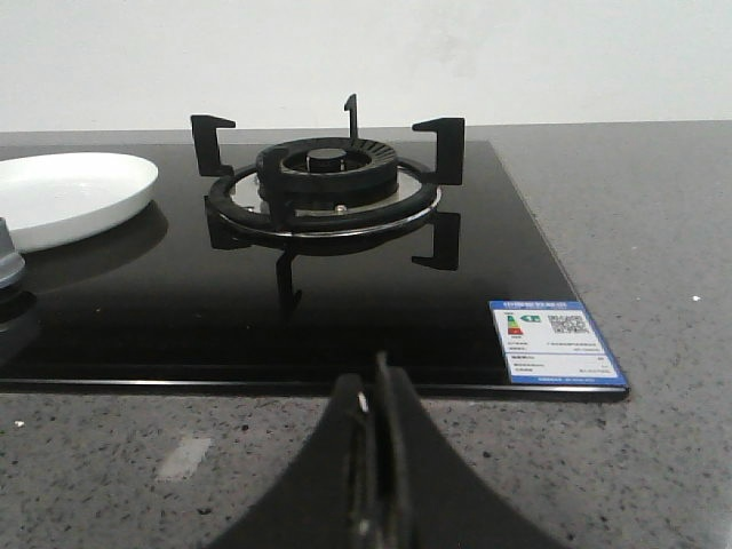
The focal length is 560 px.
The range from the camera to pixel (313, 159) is 41.9 centimeters.
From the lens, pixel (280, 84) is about 67.1 centimeters away.
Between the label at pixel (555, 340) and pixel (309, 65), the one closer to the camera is the label at pixel (555, 340).
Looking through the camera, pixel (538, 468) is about 19.6 centimeters away.
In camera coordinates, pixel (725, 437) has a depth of 20.9 centimeters.
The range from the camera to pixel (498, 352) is 24.7 centimeters.
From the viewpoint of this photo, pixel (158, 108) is 69.2 centimeters away.
